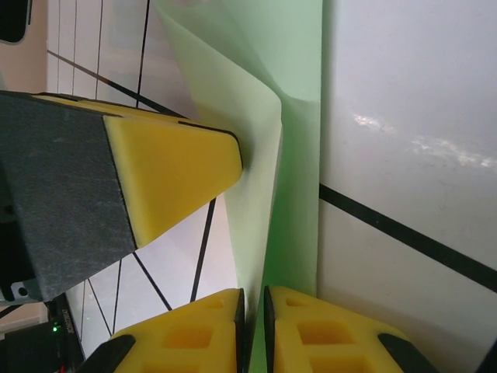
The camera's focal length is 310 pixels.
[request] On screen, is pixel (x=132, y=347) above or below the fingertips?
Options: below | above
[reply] below
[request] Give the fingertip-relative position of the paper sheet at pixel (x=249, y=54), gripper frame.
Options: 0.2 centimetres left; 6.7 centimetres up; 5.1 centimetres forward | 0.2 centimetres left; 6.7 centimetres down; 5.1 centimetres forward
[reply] 0.2 centimetres left; 6.7 centimetres up; 5.1 centimetres forward
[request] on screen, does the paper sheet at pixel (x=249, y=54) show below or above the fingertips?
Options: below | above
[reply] above
